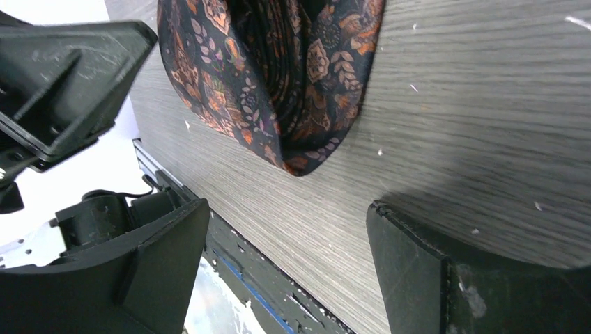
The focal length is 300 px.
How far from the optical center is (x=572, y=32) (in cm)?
7.7

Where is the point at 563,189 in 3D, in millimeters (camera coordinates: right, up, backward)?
(80, -6, -88)

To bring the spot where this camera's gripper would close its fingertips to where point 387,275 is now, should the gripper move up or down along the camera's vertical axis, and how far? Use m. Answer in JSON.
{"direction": "down", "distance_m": 0.024}

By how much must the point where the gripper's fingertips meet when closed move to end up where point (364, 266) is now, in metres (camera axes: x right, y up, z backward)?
(0.044, -0.036, -0.020)

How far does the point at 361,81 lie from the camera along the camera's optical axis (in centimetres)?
13.1

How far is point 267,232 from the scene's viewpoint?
258mm

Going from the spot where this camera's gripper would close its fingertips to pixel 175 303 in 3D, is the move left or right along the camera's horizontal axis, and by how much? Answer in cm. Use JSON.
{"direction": "left", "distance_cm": 3.9}

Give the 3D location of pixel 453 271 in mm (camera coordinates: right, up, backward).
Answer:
(38, -24, -71)

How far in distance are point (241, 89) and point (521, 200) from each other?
110 mm

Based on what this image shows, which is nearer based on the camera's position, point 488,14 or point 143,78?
point 488,14

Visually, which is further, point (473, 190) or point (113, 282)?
point (473, 190)

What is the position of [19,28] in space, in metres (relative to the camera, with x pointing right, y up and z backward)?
(-0.131, 0.069, -0.144)

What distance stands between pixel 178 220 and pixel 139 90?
47.5 cm

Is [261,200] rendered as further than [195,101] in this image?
Yes

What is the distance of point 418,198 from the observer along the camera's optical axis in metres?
0.13

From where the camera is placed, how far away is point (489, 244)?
10.9cm

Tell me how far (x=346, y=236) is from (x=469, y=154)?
0.287ft

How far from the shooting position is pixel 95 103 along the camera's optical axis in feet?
0.51

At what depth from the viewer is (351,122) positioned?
140mm

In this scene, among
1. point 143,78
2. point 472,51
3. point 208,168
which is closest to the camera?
point 472,51

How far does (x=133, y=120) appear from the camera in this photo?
687mm

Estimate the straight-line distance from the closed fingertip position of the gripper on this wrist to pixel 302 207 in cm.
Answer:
5.4

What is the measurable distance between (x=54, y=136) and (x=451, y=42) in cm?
19.1

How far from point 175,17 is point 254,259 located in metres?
0.23

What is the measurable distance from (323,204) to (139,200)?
35.1cm

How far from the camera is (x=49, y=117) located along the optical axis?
162mm

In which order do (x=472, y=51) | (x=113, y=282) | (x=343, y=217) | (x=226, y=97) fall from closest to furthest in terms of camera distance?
(x=113, y=282), (x=472, y=51), (x=226, y=97), (x=343, y=217)
